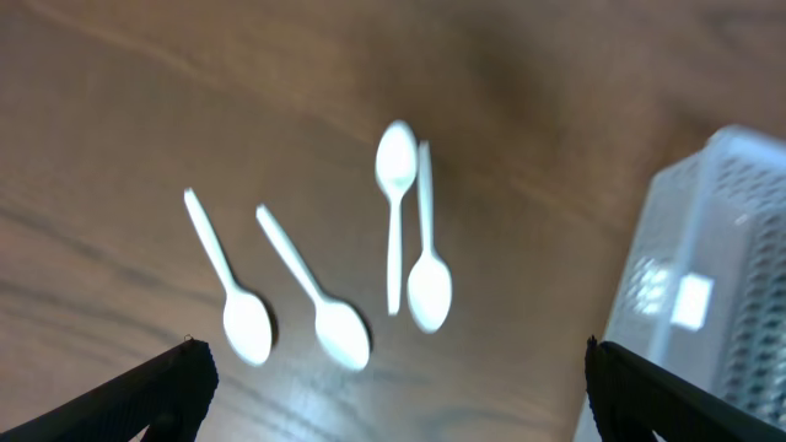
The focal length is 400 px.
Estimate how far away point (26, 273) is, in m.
0.36
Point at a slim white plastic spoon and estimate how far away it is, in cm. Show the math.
Position in the image: (397, 157)
Edges: (396, 122), (396, 313)
Span in the image = 313 - 122 = 191 px
Physical span ~ 17.3 cm
Distance = focal length * physical span / span in the image = 400 * 17.3 / 191 = 36.2 cm
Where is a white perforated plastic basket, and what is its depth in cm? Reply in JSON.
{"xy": [696, 318], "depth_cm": 35.7}
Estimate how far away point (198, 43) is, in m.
0.39
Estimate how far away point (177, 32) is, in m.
0.39
